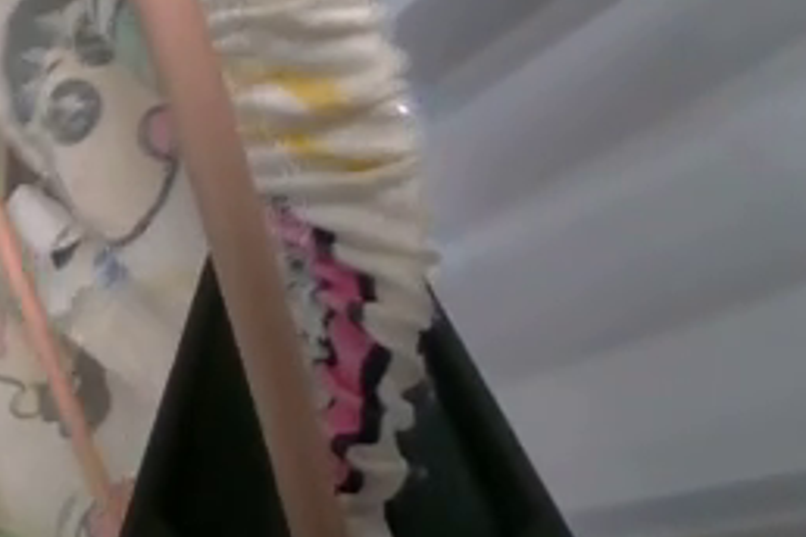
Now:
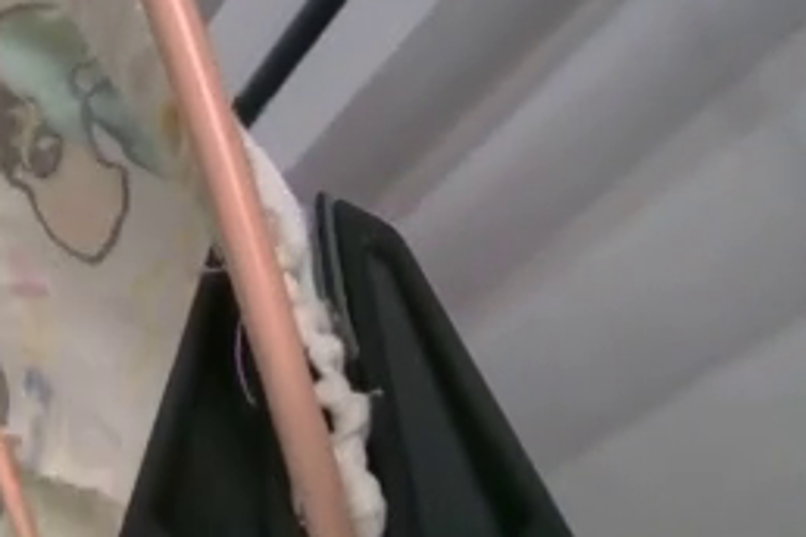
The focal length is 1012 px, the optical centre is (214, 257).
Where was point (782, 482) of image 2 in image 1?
out of view
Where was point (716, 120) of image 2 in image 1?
out of view
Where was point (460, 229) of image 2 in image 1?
[701, 23]
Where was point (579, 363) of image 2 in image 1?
out of view
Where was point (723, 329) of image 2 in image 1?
out of view
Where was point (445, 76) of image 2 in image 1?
out of view
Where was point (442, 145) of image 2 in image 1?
out of view
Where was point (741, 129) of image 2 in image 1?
out of view
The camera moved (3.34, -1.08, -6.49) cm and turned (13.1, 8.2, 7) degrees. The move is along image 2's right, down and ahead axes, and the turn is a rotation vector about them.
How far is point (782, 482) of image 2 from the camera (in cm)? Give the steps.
Match in image 1: out of view, so can't triangulate
Estimated depth ≈ 82.9 cm
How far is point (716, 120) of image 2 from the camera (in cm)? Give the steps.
Match in image 1: out of view, so can't triangulate
Estimated depth ≈ 85.4 cm
